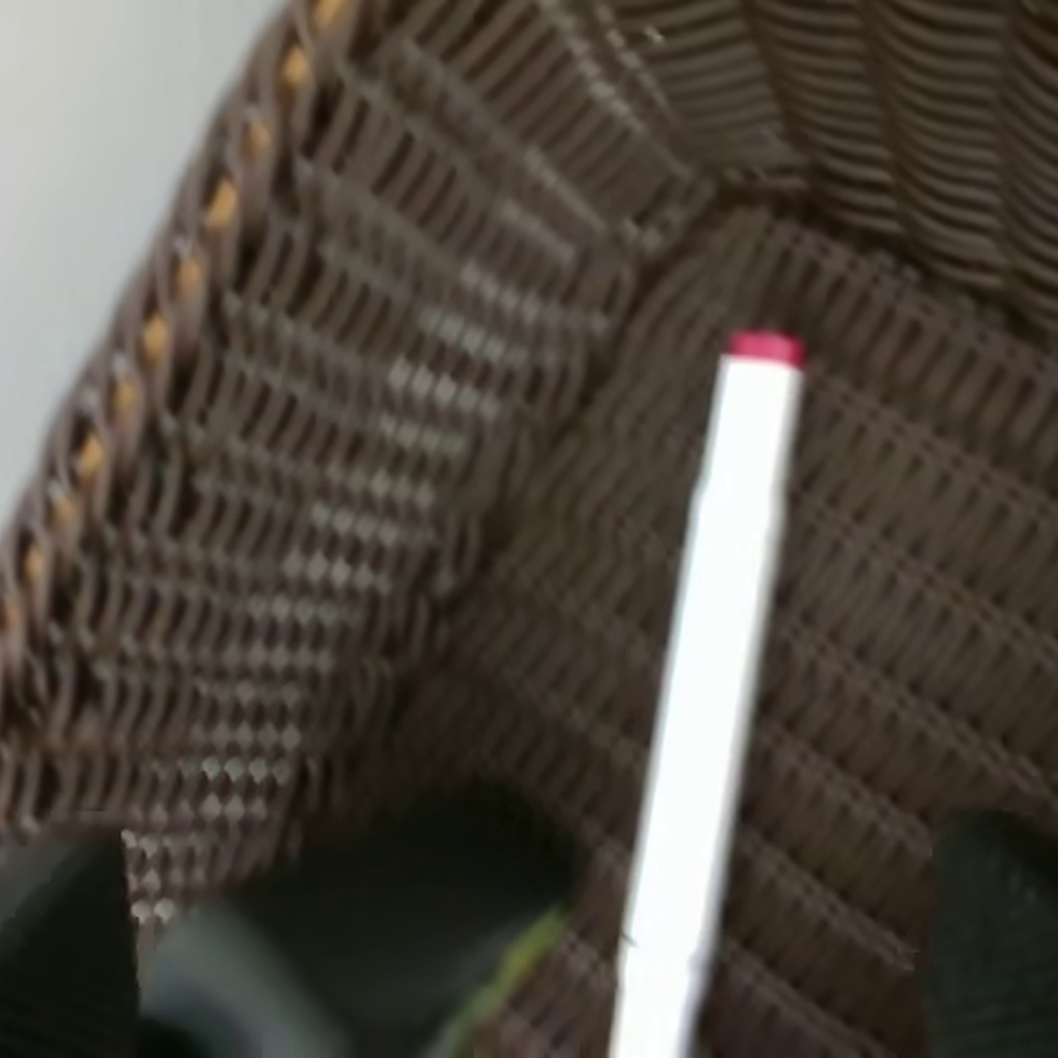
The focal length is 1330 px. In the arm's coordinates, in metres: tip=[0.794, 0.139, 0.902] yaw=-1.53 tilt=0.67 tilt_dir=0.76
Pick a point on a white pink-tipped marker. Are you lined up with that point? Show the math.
White pink-tipped marker: pixel (710, 684)
Spot straight below the gripper: (861, 746)
Offset right in the picture ≈ -0.024 m
Offset up in the picture ≈ 0.012 m
Picture right, in the arm's axes = (cos(yaw), sin(yaw)) = (cos(-1.53), sin(-1.53)) = (0.041, -0.999)
Picture up, in the arm's axes = (-sin(yaw), cos(yaw)) = (0.999, 0.041)
Move = offset right × picture right + offset up × picture up = -0.024 × (0.041, -0.999) + 0.012 × (0.999, 0.041) = (0.011, 0.024) m
Target = tip + move = (0.794, 0.139) + (0.011, 0.024) = (0.805, 0.163) m
Distance to move = √(0.011² + 0.024²) = 0.026 m
Lined up (within 0.02 m)? 0.026 ≥ 0.02, so no
